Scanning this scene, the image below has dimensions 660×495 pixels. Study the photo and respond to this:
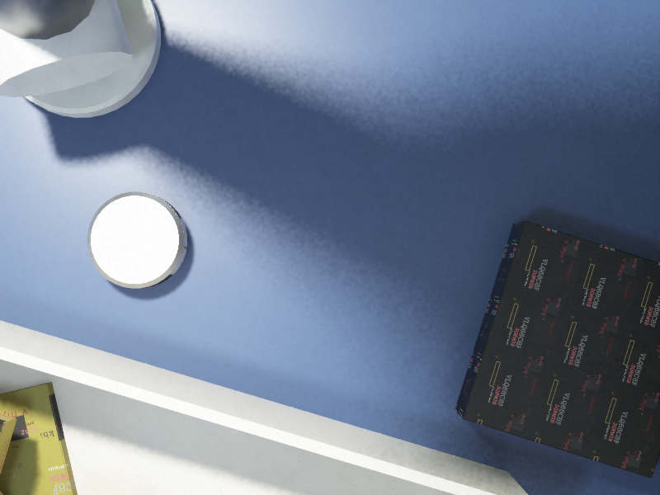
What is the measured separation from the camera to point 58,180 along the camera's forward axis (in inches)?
43.21

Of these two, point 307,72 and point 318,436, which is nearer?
point 318,436

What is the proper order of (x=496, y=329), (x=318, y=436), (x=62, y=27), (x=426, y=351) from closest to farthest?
1. (x=62, y=27)
2. (x=318, y=436)
3. (x=496, y=329)
4. (x=426, y=351)

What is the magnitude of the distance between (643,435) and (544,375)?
0.097 metres

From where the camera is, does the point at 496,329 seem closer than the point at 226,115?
Yes

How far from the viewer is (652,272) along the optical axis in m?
1.027

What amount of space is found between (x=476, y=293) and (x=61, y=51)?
0.427 m

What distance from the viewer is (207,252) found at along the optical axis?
3.596 ft

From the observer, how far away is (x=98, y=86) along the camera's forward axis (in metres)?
1.064

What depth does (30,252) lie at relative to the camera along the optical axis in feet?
3.596

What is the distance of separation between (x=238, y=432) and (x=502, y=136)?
1.172 ft

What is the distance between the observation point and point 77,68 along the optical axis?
944mm

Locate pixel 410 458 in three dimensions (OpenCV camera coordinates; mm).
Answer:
(65, 171, 984)

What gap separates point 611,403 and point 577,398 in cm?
2.9

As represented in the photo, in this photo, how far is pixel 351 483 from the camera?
108.8cm

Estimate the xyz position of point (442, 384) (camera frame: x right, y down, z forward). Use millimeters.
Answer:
(101, 124, 1093)

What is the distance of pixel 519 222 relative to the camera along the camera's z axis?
105.8cm
